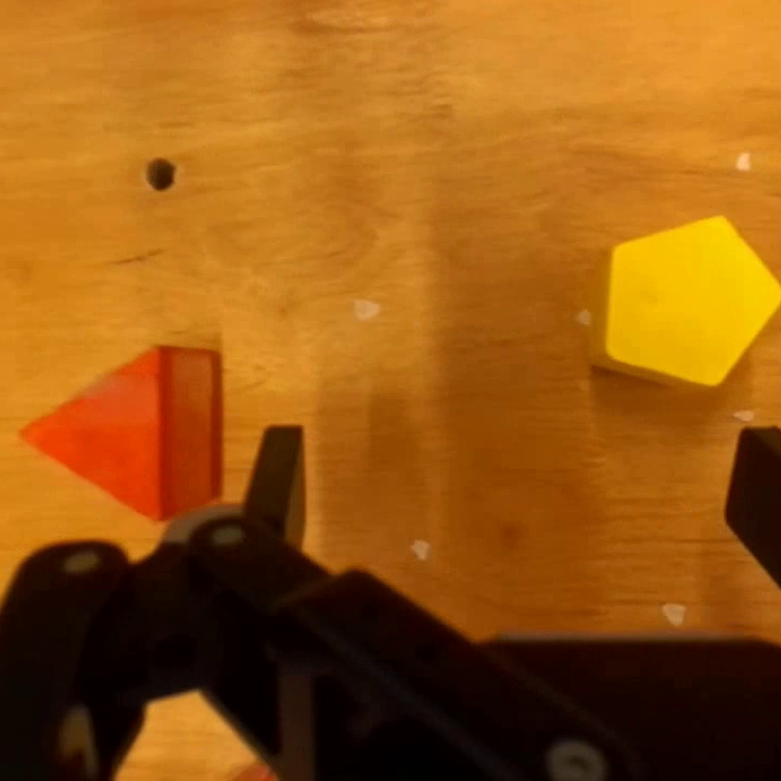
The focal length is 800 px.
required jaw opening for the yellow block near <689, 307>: 3.9 centimeters
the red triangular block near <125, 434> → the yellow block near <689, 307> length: 14.2 centimeters
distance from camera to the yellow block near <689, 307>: 18.3 centimeters
